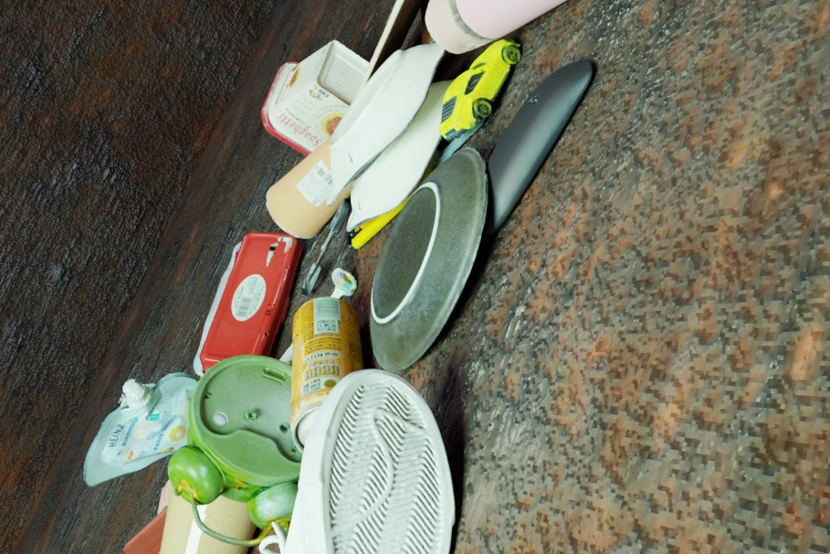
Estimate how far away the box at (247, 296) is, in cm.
99.4
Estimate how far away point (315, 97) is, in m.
1.006
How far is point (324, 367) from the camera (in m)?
0.639
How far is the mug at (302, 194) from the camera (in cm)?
95.2
